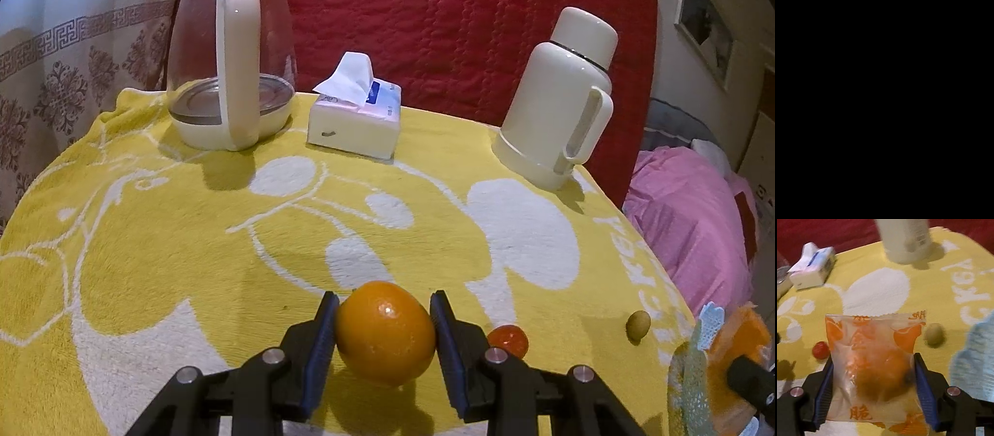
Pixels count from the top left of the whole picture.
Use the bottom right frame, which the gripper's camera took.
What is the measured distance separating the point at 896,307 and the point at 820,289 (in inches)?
8.23

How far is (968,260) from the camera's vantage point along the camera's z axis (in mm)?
339

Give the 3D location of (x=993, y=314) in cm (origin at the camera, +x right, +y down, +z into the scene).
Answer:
(11.9, -1.2, 17.1)

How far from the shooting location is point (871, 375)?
100 mm

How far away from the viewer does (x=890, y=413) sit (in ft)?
0.331

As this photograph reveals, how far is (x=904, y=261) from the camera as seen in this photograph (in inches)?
15.28

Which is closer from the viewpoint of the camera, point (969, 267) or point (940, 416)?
point (940, 416)

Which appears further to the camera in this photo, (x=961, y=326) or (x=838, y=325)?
(x=961, y=326)

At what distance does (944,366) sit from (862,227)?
81.5 cm

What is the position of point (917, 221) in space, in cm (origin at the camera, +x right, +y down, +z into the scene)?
(7.1, -22.0, 32.6)

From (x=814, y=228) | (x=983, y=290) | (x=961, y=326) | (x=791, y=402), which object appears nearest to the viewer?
(x=791, y=402)

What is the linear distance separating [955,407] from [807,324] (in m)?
0.318

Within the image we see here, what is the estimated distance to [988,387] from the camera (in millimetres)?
167

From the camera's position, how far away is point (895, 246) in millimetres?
374

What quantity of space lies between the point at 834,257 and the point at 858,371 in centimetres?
45.7

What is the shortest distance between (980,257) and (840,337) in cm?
37.6

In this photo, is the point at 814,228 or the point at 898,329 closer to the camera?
the point at 898,329

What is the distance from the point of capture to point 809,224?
779mm

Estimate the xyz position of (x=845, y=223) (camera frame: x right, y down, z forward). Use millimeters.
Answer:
(-195, -522, 777)

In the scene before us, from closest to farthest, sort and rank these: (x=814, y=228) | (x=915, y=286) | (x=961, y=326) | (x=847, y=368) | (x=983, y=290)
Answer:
(x=847, y=368) → (x=961, y=326) → (x=983, y=290) → (x=915, y=286) → (x=814, y=228)

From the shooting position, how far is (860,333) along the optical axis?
107 millimetres

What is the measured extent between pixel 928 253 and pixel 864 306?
0.671ft

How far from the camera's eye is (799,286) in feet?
1.400
